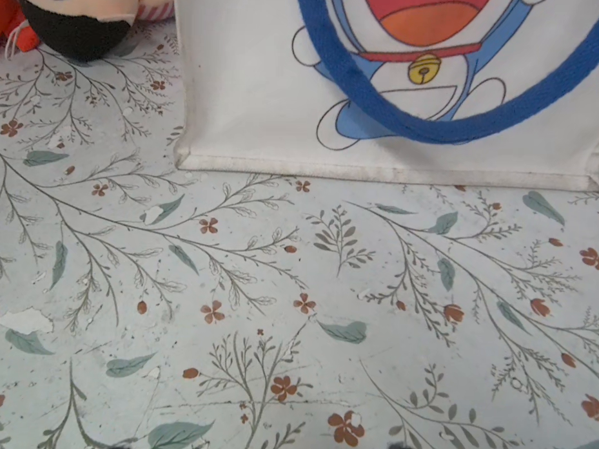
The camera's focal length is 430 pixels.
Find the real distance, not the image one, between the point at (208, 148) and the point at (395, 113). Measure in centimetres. 13.6 centimetres
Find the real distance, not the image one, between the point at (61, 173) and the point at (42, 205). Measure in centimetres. 3.1 centimetres
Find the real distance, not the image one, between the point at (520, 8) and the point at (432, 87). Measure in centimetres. 6.0 centimetres
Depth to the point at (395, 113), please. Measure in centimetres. 27.2 centimetres
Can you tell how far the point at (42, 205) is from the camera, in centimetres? 28.9 centimetres
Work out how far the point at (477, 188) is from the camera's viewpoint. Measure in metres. 0.336 metres
